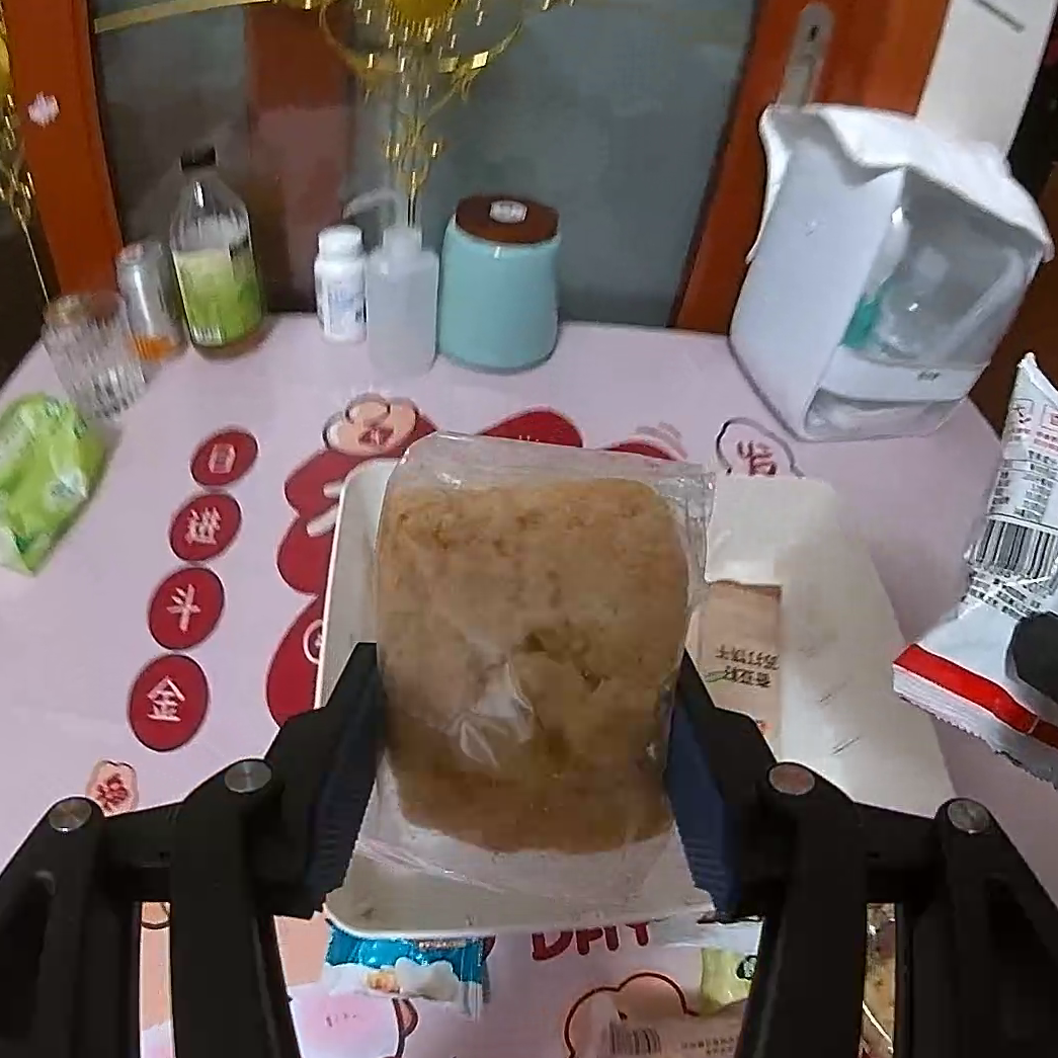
If image x increased to the left instead, would the x of the green pack minus the x of the teal jar be positive or negative?
positive

From the point of view of a person staring straight into this camera, is the green pack toward their right or left?
right

Cropping away the lower part of the picture bit by bit, which of the green pack or the teal jar is the last to remain?
the teal jar

Compared with the green pack, does the teal jar have more room between it and the photo's bottom edge?
yes

If the arm on the image's left takes whichever of the two is further left, which does it take, the beige packet located at (738, 637) or the teal jar?
the teal jar

